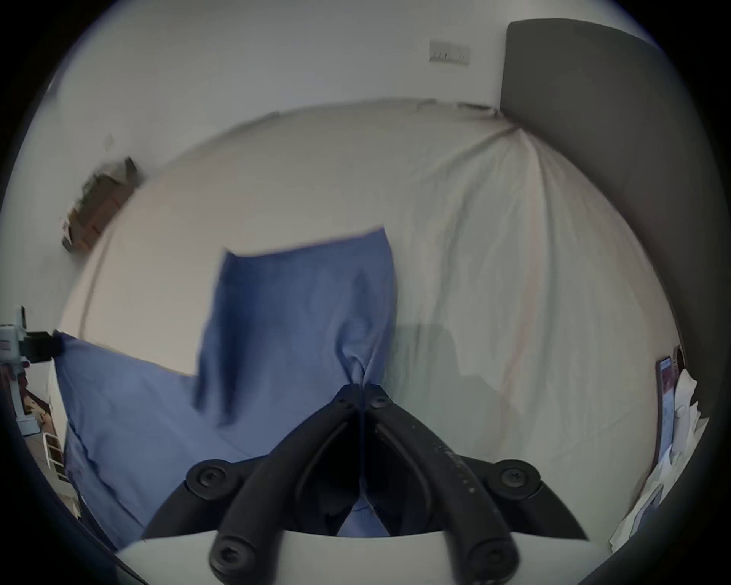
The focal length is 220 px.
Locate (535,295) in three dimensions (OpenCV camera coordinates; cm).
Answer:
(15.7, 0.2, 16.0)

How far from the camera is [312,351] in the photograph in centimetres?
15.1

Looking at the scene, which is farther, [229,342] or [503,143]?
[503,143]

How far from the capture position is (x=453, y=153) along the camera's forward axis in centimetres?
31.6

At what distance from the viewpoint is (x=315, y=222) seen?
237 mm

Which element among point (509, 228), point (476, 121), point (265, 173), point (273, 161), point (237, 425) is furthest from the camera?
point (476, 121)

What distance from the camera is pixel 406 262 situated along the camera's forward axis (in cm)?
19.4

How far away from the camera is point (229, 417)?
0.13 m

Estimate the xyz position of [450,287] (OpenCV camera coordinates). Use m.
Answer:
(0.073, -0.005, 0.175)

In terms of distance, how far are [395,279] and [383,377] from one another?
3.20 inches

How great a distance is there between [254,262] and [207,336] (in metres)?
0.09

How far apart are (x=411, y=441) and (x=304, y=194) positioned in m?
0.30

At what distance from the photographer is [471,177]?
268 millimetres

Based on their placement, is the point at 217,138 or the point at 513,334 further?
the point at 217,138

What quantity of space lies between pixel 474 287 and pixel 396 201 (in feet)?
0.46

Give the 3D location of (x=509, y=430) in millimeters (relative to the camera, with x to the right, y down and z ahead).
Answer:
(101, 97, 110)

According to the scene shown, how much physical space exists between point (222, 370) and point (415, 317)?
0.542 feet

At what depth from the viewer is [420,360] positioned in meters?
0.15

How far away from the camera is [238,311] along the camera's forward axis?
17.2cm

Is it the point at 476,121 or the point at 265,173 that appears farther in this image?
the point at 476,121

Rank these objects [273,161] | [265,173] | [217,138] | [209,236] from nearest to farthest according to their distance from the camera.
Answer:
[209,236] → [265,173] → [273,161] → [217,138]

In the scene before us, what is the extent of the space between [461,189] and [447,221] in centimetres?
8.0

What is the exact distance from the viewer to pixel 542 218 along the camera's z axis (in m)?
0.21
